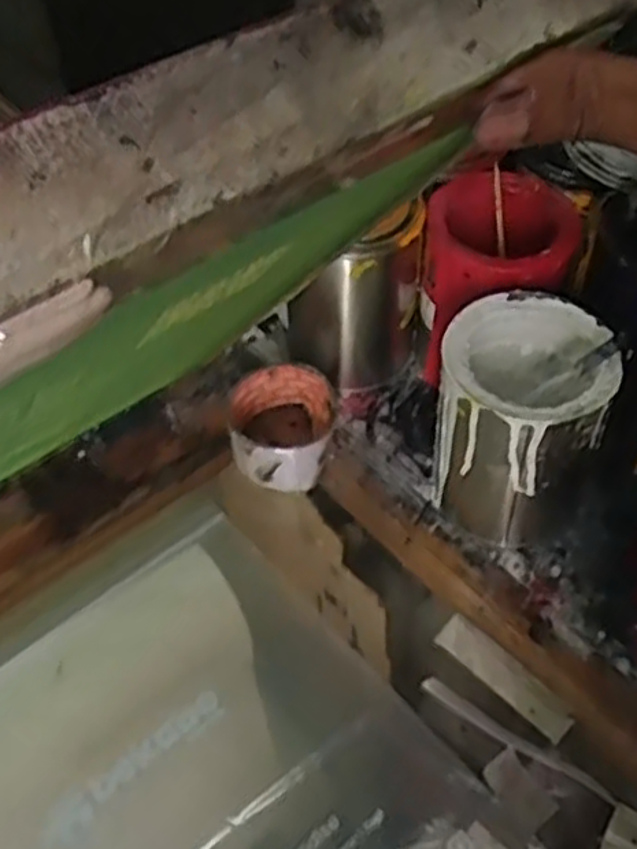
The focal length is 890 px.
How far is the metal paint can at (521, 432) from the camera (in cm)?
61.3
